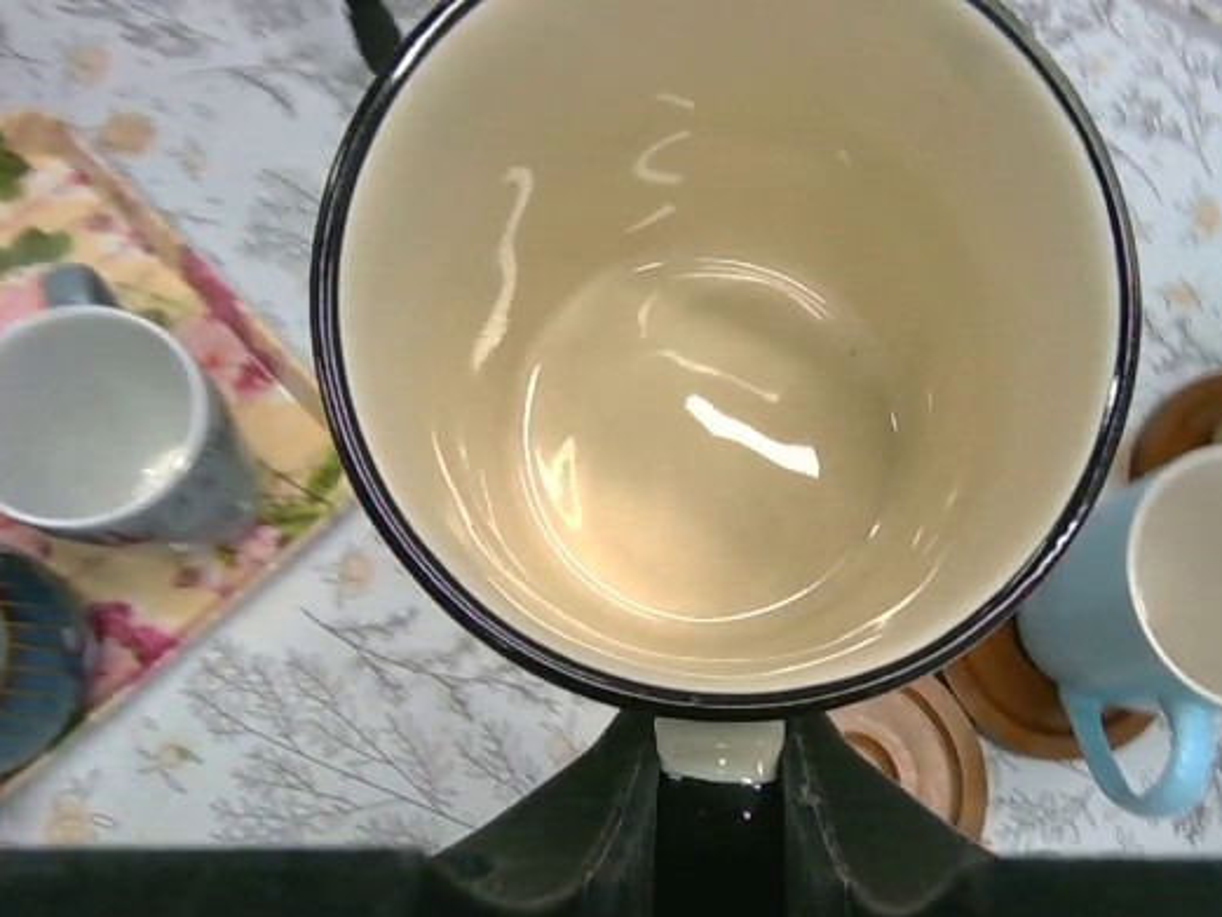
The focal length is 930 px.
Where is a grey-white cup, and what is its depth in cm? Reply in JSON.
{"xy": [113, 444], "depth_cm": 27.6}
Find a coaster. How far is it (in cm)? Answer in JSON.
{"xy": [1005, 693], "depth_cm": 37.0}
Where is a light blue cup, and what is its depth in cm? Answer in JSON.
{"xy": [1209, 592], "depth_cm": 34.4}
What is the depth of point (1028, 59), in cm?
9.8
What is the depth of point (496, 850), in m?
0.077
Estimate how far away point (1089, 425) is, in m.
0.101
